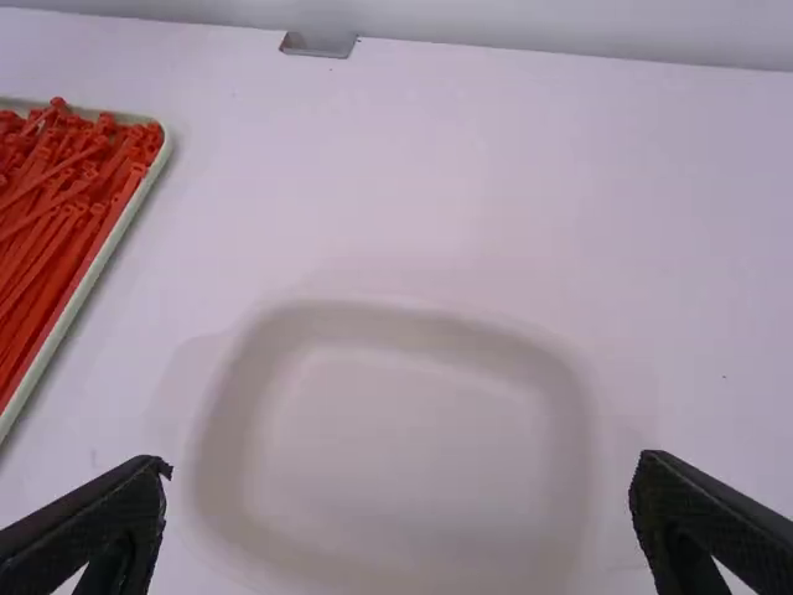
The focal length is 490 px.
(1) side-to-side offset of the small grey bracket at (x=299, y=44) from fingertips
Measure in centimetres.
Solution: 9.2 cm to the left
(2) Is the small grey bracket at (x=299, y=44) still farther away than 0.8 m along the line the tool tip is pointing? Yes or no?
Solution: no
